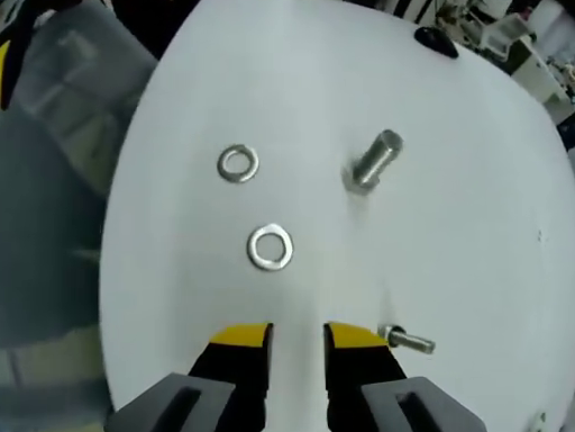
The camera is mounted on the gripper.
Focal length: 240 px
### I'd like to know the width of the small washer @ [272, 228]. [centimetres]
3.4 cm wide.

